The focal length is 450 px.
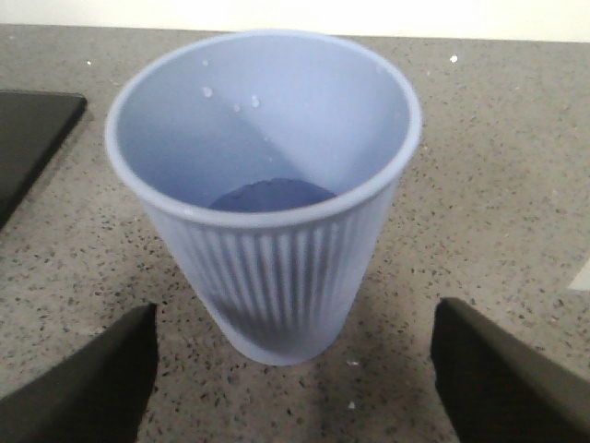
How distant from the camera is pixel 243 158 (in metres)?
0.170

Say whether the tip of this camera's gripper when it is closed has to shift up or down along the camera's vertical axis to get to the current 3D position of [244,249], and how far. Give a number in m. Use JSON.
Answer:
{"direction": "up", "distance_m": 0.023}

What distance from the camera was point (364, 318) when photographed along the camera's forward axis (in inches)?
7.62

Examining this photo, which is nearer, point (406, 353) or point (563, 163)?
point (406, 353)

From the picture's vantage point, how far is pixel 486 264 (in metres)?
0.212

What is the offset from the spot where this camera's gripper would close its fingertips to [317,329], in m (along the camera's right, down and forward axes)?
(0.006, 0.008, 0.036)

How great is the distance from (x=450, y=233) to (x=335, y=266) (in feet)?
0.414

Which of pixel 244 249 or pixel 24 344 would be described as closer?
pixel 244 249

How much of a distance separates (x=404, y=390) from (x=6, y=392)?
0.154 metres

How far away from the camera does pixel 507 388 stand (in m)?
0.076

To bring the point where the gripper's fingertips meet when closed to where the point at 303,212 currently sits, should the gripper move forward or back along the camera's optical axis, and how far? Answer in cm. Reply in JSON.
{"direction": "back", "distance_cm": 2.2}

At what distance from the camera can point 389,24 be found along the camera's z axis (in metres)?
0.347

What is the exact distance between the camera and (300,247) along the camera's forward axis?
4.10 inches

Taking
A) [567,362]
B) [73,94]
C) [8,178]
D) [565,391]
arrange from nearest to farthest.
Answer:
[565,391] → [567,362] → [8,178] → [73,94]

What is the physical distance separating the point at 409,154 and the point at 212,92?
74 mm

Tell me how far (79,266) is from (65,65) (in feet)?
0.621

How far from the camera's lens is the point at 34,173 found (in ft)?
0.830

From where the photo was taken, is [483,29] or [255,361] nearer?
[255,361]

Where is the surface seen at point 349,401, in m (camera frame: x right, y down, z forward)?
(0.019, 0.072, 0.171)

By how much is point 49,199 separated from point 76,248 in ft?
0.138

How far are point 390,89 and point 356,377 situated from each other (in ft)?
0.360

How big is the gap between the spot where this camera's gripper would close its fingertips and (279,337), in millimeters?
36

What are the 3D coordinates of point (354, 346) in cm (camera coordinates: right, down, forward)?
(2.3, 5.5, 18.5)

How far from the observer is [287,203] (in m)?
0.173

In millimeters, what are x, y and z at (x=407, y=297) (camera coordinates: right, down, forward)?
(48, 38, 201)

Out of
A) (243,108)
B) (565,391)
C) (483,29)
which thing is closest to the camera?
(565,391)

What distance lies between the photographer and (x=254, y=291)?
121 mm
